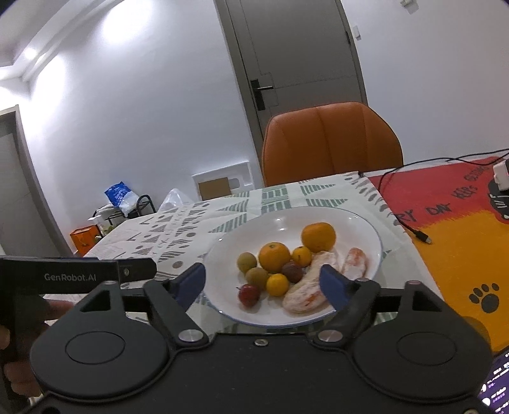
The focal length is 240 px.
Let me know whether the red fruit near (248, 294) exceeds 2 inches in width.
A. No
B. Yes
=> A
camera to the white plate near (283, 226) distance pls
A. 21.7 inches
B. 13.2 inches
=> B
